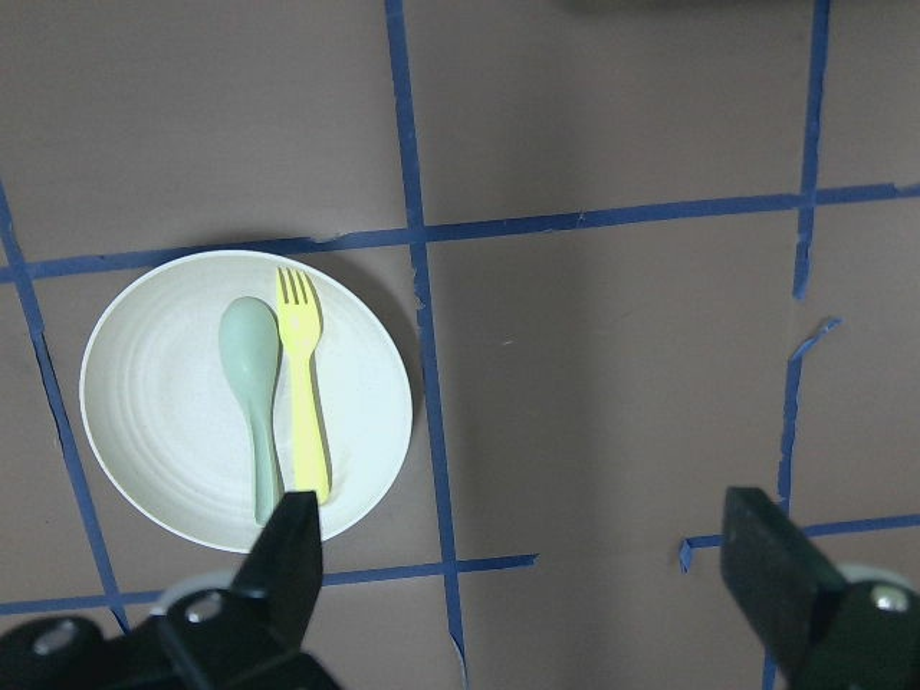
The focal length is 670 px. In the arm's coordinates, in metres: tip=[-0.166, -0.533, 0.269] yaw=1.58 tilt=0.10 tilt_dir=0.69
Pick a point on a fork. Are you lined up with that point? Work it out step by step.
Fork: at (298, 308)
Spot straight below the gripper: (472, 283)
Offset right in the picture ~ -0.106 m
Offset up in the picture ~ -0.010 m
Picture right, in the arm's axes = (cos(yaw), sin(yaw)) = (cos(1.58), sin(1.58)) = (-0.009, 1.000)
Picture up, in the arm's axes = (-sin(yaw), cos(yaw)) = (-1.000, -0.009)
Move = offset right * picture right + offset up * picture up = -0.106 * (-0.009, 1.000) + (-0.010) * (-1.000, -0.009) = (0.011, -0.106) m
New position = tip + move = (-0.166, -0.533) + (0.011, -0.106) = (-0.155, -0.639) m
Distance to move = sqrt(0.011**2 + (-0.106)**2) = 0.107 m
Lined up (within 0.02 m)? 0.107 >= 0.02, so no
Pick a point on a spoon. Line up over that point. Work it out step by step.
Spoon: at (247, 338)
Spot straight below the gripper: (472, 283)
Offset right in the picture ~ -0.137 m
Offset up in the picture ~ -0.028 m
Picture right, in the arm's axes = (cos(yaw), sin(yaw)) = (cos(1.58), sin(1.58)) = (-0.009, 1.000)
Picture up, in the arm's axes = (-sin(yaw), cos(yaw)) = (-1.000, -0.009)
Move = offset right * picture right + offset up * picture up = -0.137 * (-0.009, 1.000) + (-0.028) * (-1.000, -0.009) = (0.029, -0.137) m
New position = tip + move = (-0.166, -0.533) + (0.029, -0.137) = (-0.137, -0.670) m
Distance to move = sqrt(0.029**2 + (-0.137)**2) = 0.140 m
Lined up to begin with (within 0.02 m)? 0.140 >= 0.02, so no
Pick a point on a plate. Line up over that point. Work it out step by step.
Plate: at (167, 431)
Spot straight below the gripper: (472, 283)
Offset right in the picture ~ -0.201 m
Offset up in the picture ~ -0.094 m
Picture right, in the arm's axes = (cos(yaw), sin(yaw)) = (cos(1.58), sin(1.58)) = (-0.009, 1.000)
Picture up, in the arm's axes = (-sin(yaw), cos(yaw)) = (-1.000, -0.009)
Move = offset right * picture right + offset up * picture up = -0.201 * (-0.009, 1.000) + (-0.094) * (-1.000, -0.009) = (0.096, -0.200) m
New position = tip + move = (-0.166, -0.533) + (0.096, -0.200) = (-0.070, -0.733) m
Distance to move = sqrt(0.096**2 + (-0.200)**2) = 0.222 m
Lined up to begin with (within 0.02 m)? 0.222 >= 0.02, so no
